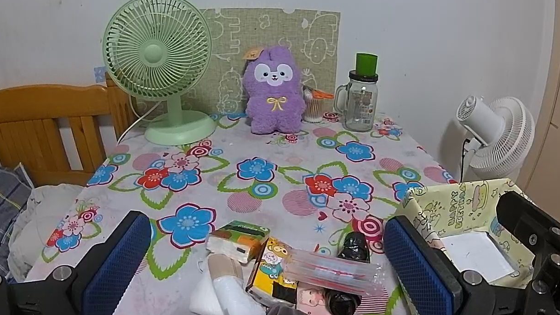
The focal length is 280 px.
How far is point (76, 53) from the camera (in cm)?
66.0
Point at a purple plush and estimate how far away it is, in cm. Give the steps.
Location: (271, 78)
Edge pixels: (248, 94), (301, 87)
Span in the image = √((301 − 248)² + (94 − 87)²) = 53 px
True span ≈ 12.6 cm
Distance from the camera = focal length × true span / span in the image = 280 × 12.6 / 53 = 66.6 cm
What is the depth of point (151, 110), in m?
0.76
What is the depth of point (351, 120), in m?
0.67
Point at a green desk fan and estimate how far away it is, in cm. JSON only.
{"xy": [157, 44], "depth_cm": 47.1}
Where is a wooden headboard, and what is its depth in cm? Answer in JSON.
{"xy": [26, 138], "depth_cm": 70.7}
